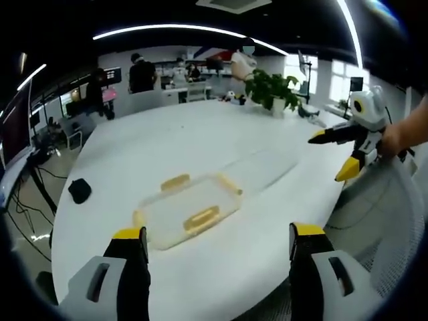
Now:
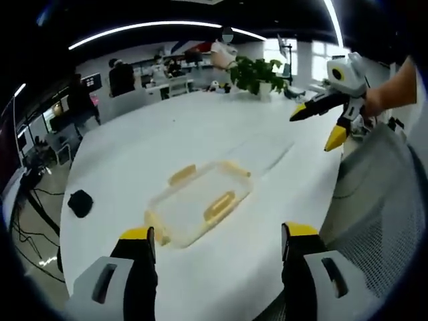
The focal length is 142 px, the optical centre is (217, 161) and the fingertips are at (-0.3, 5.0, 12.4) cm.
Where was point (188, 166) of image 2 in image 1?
[182, 175]
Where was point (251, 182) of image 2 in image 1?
[240, 200]
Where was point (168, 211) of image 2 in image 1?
[155, 214]
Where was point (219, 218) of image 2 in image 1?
[200, 230]
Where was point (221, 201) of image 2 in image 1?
[202, 215]
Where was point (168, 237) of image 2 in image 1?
[149, 238]
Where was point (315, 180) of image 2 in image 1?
[313, 206]
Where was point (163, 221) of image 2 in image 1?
[147, 223]
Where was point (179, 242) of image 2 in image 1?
[157, 244]
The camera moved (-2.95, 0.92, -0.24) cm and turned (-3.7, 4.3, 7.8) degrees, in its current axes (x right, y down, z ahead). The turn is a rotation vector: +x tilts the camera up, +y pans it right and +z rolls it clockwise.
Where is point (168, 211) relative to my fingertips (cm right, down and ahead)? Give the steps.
In image 1: (155, 214)
Lens distortion: too large to triangulate
Depth by eye ≈ 21.9 cm
Right of the camera ≈ -8.2 cm
Down from the camera ≈ 8.5 cm
From the fingertips = (right, down, depth) - fingertips = (-8.2, 8.5, 21.9) - (-0.3, 5.0, 12.4) = (-7.9, 3.5, 9.5) cm
Between the fingers? no
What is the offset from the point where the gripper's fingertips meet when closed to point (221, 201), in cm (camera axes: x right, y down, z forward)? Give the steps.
In image 1: (202, 215)
Lens distortion: small
Corrected for the turn = (202, 215) rotated by (3.7, -4.3, -7.8) degrees = (198, 207)
Parallax in x = 198 - 221 = -23 px
Pixels from centre = 198 - 217 = -19 px
Depth = (focal length × move right - pixels from centre × move ahead) / parallax = (142 × (-2.95) - (-19) × (-0.24)) / (-23) = (-418.9 - 4.56) / (-23) = -423.46 / (-23) = 18.4 cm
Right of the camera ≈ 0.5 cm
Down from the camera ≈ 5.4 cm
From the fingertips = (right, down, depth) - fingertips = (0.5, 5.4, 18.4) - (-0.3, 5.0, 12.4) = (0.8, 0.4, 6.0) cm
Between the fingers? no
